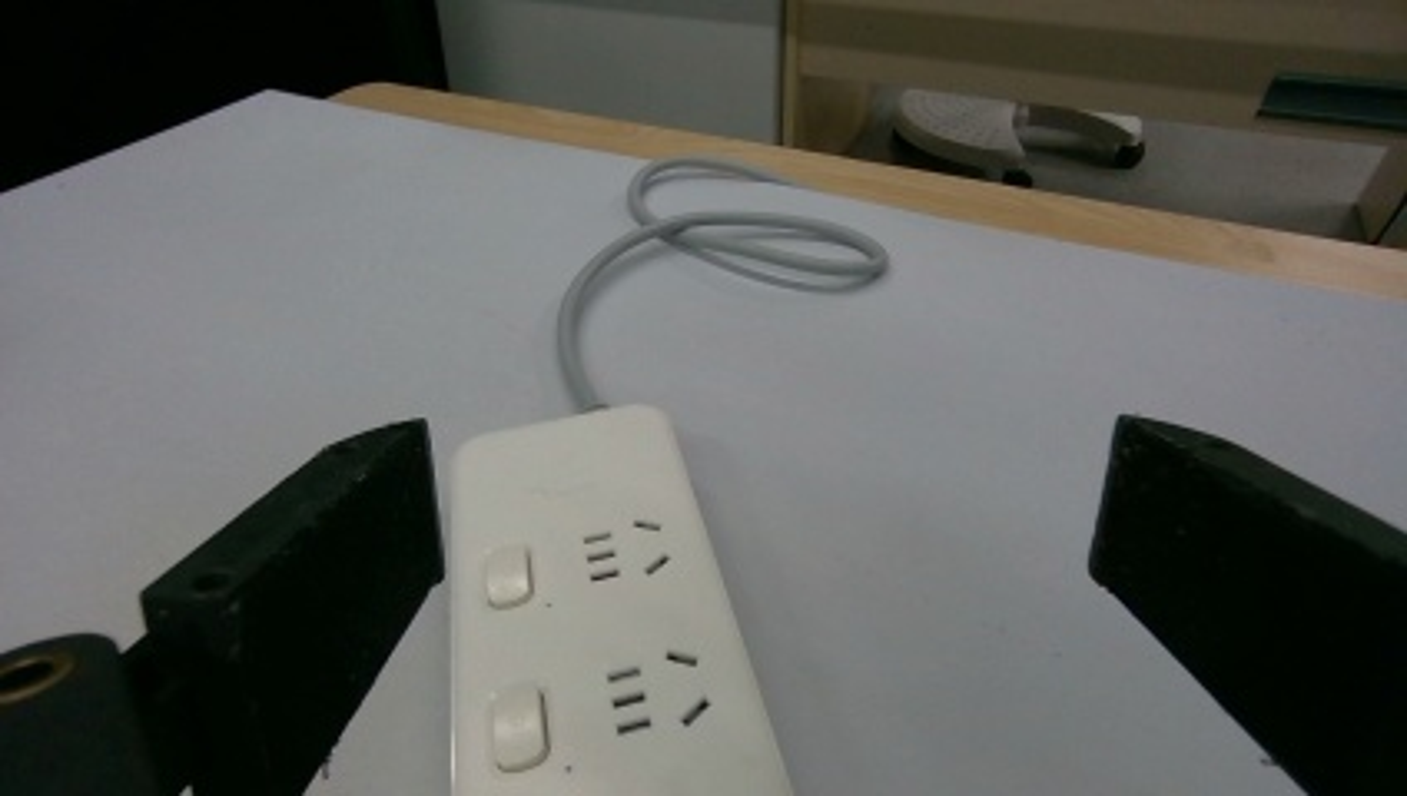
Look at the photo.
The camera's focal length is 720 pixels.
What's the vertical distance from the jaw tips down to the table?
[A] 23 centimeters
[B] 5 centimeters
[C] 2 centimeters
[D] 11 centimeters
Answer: D
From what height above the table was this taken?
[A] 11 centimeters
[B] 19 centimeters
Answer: B
